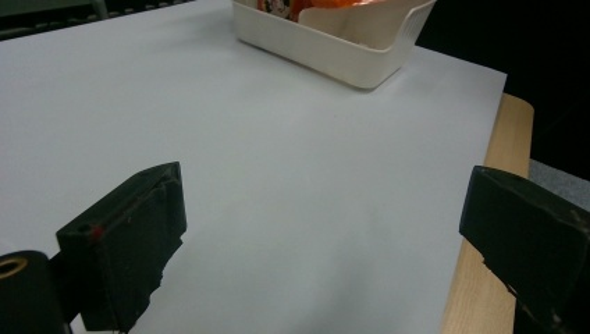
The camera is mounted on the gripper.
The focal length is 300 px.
Give the depth of the basket located at (334, 52) relative to the camera. I need it in centimeters. Use a full sentence.
=> Judging by eye, the basket located at (334, 52) is 33.8 cm from the camera.
how far away is the spot at (405, 230) from the spot at (128, 265)
I need it in centimeters. Reply in plain English.
=> Straight-line distance, the spot at (128, 265) to the spot at (405, 230): 18.9 cm.
The spot at (503, 85) — depth? I need it in centimeters. Use a full sentence.
=> From the lens, the spot at (503, 85) is about 42.2 cm away.
